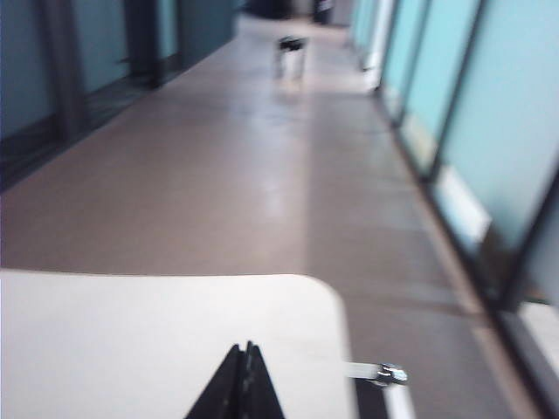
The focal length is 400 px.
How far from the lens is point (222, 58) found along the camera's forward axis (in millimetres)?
5656

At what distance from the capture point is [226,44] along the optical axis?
636.1 centimetres

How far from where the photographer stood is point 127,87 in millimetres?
3462

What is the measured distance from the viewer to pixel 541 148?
4.538ft

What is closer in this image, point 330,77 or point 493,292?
point 493,292

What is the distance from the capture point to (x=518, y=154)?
5.010 feet

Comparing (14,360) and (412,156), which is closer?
(14,360)

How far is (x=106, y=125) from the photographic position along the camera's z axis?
119.20 inches

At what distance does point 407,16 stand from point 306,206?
7.535ft

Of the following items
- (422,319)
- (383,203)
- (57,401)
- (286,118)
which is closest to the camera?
(57,401)

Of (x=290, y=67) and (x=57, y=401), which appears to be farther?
(x=290, y=67)

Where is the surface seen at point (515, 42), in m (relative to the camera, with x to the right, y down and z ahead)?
(0.938, -0.674, 1.616)

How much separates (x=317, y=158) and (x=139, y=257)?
1.518 m

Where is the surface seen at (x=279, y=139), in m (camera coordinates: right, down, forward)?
(-0.035, -0.536, 3.076)

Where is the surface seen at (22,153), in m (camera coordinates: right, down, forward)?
(-1.449, -0.304, 2.203)

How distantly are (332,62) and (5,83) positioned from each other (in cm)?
457.8

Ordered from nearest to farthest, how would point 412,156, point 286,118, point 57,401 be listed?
point 57,401 < point 412,156 < point 286,118

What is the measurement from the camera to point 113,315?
382 millimetres

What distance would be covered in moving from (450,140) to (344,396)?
2.138 m

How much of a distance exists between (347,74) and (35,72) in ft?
12.875

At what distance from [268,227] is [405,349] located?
86.8 cm

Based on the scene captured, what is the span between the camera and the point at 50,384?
1.025 feet

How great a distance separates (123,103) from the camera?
3388 millimetres
